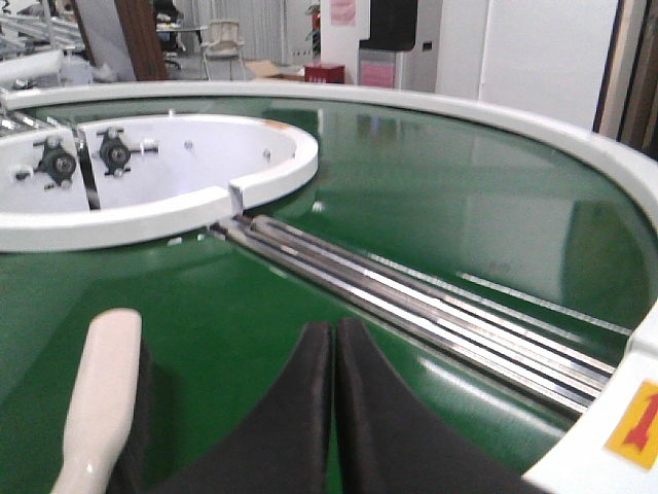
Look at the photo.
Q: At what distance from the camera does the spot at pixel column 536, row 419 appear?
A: 36cm
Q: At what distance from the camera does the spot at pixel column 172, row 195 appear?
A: 116cm
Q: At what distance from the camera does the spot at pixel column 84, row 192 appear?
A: 107cm
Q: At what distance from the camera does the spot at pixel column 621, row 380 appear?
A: 35cm
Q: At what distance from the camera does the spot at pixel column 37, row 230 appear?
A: 59cm
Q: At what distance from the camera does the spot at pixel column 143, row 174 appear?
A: 114cm
